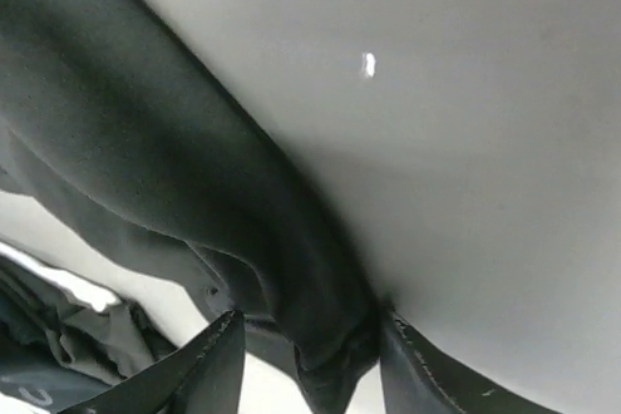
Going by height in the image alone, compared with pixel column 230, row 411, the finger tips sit higher.
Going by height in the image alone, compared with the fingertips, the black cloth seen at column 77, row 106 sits higher.
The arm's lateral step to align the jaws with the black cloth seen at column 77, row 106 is 2 in to the left.
